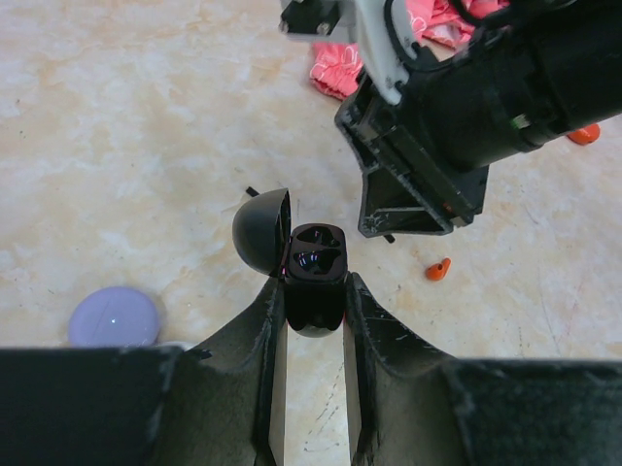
can see the black charging case: yes
measured depth of pixel (171, 19) (millimetres): 394
more remote of the pale purple disc and pixel (95, 79): pixel (95, 79)
farthest of pixel (281, 219) and pixel (43, 49): pixel (43, 49)
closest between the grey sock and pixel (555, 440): no grey sock visible
